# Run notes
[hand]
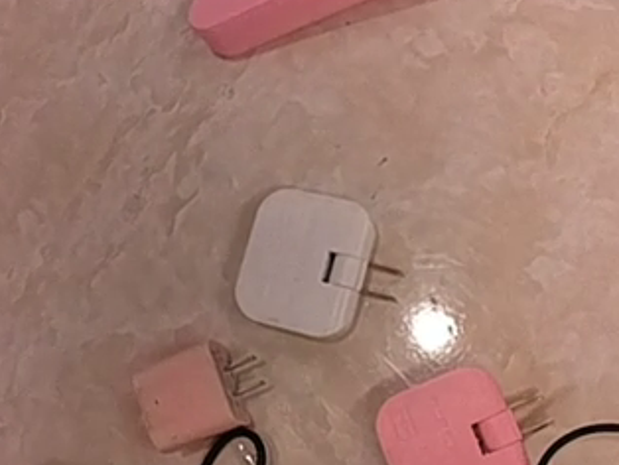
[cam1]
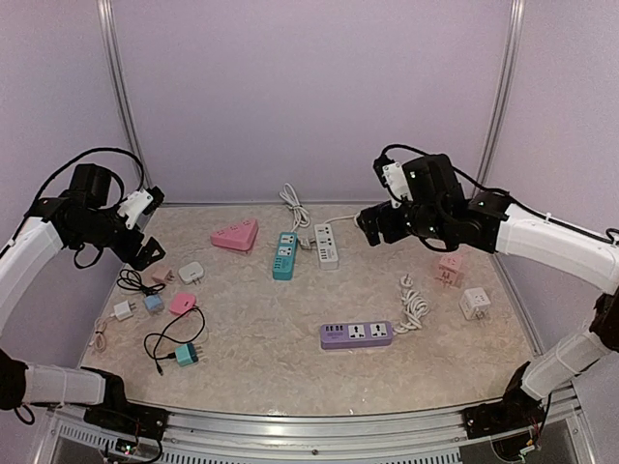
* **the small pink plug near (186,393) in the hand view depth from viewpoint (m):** 0.311
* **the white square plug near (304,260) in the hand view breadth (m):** 0.059
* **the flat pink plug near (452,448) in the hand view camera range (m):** 0.286
